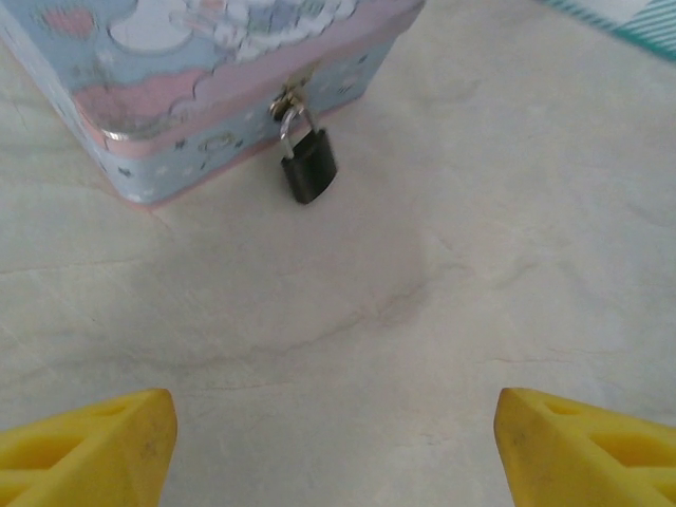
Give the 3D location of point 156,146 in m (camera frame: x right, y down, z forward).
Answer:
(-0.065, -0.040, 0.152)

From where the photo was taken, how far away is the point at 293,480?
7.61 inches

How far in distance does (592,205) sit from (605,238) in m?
0.027

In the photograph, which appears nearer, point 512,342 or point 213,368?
point 213,368

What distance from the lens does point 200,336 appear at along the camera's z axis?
0.198m

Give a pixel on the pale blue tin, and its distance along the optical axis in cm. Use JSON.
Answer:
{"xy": [190, 94], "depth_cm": 15.1}

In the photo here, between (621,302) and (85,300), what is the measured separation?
338mm

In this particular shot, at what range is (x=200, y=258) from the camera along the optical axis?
209mm

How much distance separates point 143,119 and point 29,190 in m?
0.093

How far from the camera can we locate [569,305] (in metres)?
0.278

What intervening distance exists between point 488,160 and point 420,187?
0.211ft

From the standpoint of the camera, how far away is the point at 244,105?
0.559ft

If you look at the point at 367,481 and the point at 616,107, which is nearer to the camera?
the point at 367,481

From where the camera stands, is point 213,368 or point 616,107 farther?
point 616,107

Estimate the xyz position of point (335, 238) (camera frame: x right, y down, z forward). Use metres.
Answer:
(0.002, -0.009, 0.236)

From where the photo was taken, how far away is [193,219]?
0.699 feet

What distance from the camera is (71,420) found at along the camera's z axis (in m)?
0.074

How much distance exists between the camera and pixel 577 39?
0.371 metres
